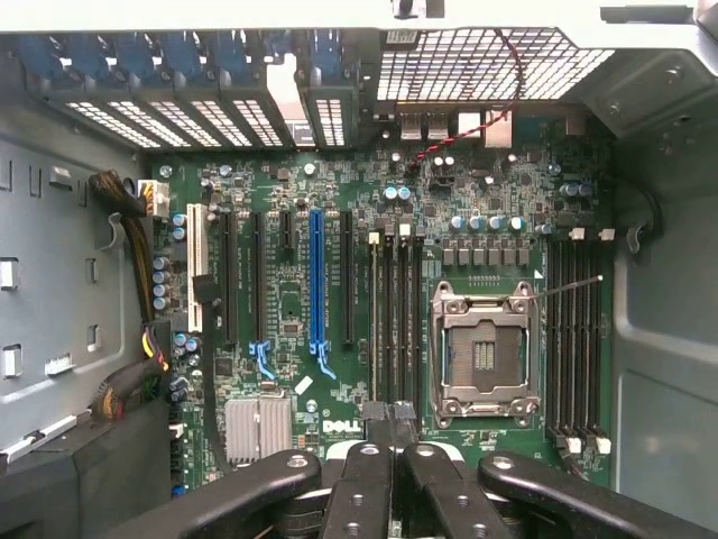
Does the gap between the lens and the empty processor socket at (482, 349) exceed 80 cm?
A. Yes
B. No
B. No
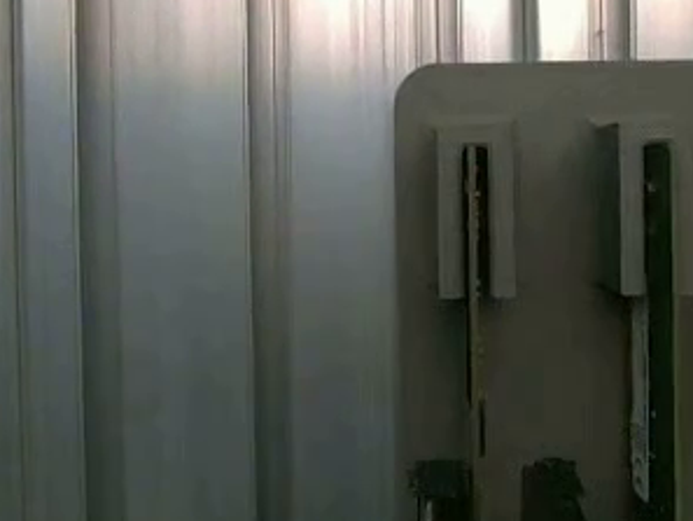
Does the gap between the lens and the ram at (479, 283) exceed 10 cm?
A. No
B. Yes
B. Yes
